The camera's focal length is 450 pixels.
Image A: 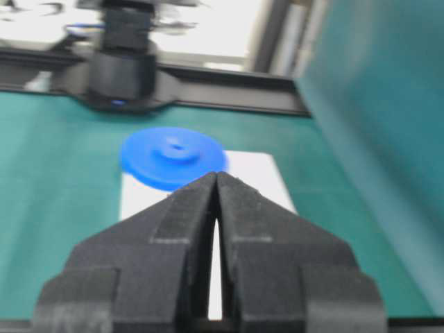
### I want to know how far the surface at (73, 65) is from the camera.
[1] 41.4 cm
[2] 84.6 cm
2

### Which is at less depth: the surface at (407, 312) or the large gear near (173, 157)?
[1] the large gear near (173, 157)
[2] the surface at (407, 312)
2

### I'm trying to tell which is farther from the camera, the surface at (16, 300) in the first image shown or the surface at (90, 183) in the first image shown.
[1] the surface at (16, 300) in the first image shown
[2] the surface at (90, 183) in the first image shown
2

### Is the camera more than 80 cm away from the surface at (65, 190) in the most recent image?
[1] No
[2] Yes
1

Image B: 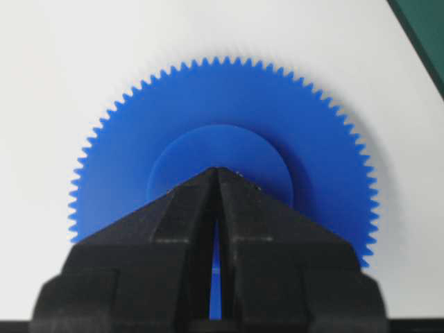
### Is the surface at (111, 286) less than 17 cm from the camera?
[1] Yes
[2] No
1

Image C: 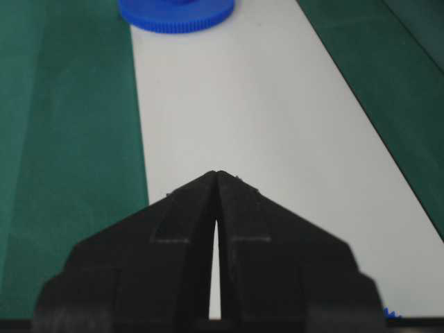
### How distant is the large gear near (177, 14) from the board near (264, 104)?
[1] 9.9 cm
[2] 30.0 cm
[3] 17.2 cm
3

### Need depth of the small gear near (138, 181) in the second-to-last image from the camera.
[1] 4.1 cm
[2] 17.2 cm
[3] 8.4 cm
2

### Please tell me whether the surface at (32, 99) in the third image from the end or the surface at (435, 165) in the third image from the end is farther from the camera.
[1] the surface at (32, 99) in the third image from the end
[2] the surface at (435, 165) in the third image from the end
1

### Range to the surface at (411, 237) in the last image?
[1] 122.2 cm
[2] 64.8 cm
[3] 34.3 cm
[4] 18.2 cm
3

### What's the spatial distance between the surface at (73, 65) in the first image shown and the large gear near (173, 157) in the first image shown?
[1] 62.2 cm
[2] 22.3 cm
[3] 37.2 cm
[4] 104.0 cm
3

